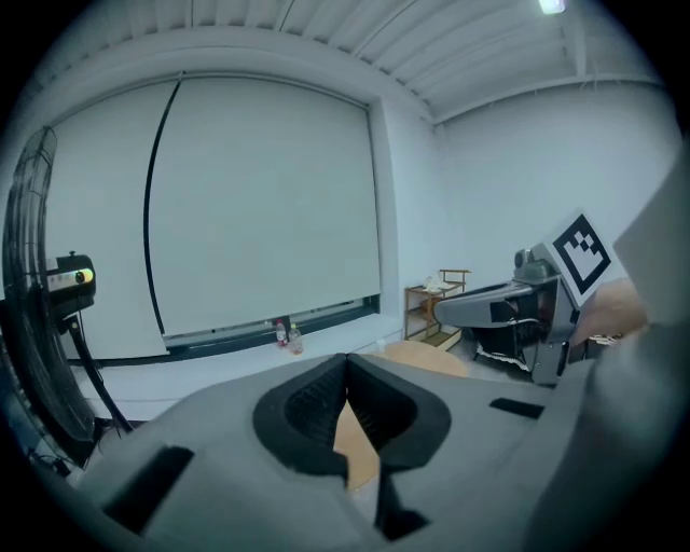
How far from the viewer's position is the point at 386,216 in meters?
1.40

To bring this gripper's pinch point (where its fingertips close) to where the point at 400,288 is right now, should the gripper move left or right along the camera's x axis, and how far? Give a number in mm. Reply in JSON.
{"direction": "right", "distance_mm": 481}

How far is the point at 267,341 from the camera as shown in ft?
3.81

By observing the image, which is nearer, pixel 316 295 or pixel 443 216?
pixel 316 295

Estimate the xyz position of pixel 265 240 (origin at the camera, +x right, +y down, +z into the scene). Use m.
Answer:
(-0.523, -0.232, 0.991)

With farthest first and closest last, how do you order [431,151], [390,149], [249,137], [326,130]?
[431,151]
[390,149]
[326,130]
[249,137]

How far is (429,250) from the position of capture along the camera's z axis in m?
1.60

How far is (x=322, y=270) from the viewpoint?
4.034ft

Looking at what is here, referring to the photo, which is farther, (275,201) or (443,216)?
(443,216)

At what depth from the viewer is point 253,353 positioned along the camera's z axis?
102.4cm

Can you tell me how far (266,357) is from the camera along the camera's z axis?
3.237 ft

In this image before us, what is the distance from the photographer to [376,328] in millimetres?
1344

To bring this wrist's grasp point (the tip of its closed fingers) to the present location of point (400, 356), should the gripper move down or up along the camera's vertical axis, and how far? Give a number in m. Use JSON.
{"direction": "down", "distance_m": 0.404}

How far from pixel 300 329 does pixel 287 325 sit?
241 millimetres

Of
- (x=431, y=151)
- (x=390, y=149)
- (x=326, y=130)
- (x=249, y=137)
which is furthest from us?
(x=431, y=151)

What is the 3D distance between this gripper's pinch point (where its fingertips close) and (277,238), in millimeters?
1076

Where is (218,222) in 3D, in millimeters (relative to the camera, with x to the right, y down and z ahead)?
(-776, -328, 819)

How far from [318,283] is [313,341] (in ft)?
1.50

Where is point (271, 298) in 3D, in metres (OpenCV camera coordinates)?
(-0.506, 0.149, 1.044)

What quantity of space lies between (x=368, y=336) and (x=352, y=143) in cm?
169.8

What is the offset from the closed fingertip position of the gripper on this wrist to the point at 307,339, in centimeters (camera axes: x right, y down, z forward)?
(-30.9, 44.7, 111.9)

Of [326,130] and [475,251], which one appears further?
[475,251]

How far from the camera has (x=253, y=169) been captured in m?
0.88

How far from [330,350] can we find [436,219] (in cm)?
170.0

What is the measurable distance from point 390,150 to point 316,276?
4.256 ft

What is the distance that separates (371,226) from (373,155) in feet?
2.44

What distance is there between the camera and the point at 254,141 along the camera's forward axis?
846 mm
